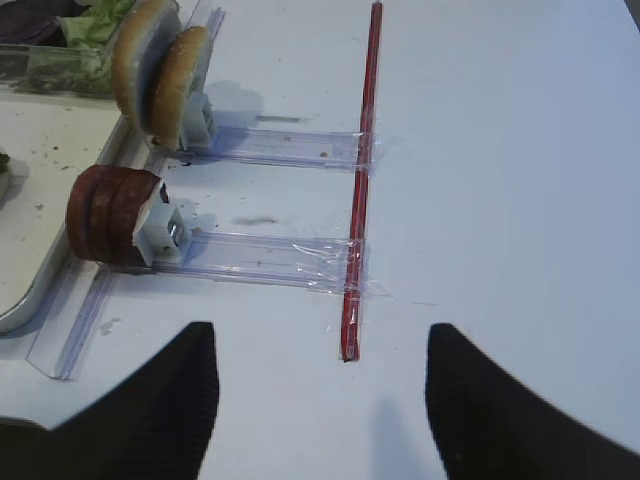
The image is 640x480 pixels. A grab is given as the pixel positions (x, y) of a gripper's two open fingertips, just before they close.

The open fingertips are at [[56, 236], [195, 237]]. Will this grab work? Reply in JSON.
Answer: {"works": true}

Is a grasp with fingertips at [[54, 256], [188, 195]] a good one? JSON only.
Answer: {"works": true}

